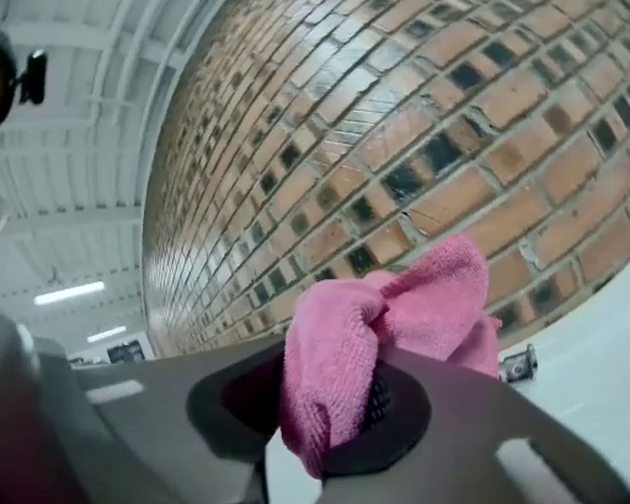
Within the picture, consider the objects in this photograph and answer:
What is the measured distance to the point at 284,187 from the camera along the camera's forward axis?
0.357 m

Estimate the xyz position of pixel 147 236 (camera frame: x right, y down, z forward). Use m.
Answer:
(-1.630, -0.134, 1.445)

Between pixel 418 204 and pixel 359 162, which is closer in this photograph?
pixel 418 204

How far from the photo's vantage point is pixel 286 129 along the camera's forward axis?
0.332 meters

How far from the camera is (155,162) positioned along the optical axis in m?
1.000

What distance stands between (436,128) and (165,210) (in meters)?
1.245

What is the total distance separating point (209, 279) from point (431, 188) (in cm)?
70.8

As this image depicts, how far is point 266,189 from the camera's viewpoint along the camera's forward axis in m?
0.388

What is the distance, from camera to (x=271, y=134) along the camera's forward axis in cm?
35.6

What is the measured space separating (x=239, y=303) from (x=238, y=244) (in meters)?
0.184

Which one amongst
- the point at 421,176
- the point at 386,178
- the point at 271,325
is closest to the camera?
the point at 421,176

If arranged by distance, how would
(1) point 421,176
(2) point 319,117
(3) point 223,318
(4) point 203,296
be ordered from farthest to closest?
(4) point 203,296
(3) point 223,318
(2) point 319,117
(1) point 421,176

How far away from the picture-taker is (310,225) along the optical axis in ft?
1.110

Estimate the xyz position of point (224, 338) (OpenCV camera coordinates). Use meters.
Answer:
(-0.354, 0.344, 0.658)

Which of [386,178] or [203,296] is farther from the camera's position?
[203,296]

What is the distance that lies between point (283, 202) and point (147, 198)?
5.687ft

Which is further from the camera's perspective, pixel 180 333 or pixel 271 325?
pixel 180 333

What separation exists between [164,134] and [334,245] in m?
1.317

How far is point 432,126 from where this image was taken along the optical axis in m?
0.196

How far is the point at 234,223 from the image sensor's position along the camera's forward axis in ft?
1.566

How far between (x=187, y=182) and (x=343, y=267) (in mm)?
727

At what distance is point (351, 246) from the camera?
0.300 m

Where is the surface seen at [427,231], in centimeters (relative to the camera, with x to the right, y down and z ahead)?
(15.3, -2.7, 23.1)
